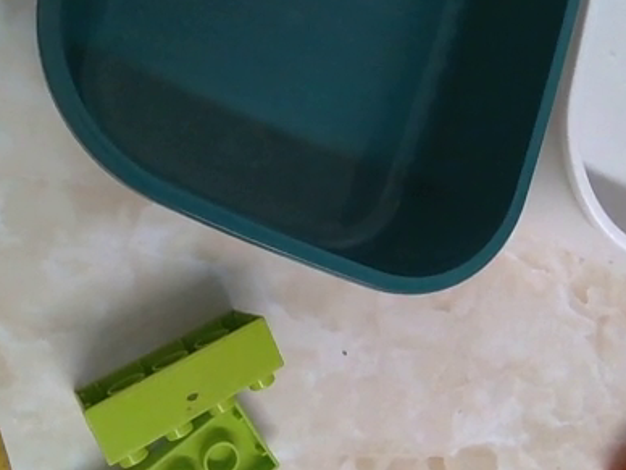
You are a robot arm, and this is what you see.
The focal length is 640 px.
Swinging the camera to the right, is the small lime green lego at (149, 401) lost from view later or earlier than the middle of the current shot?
Earlier
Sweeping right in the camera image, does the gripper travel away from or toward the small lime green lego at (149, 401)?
Away from
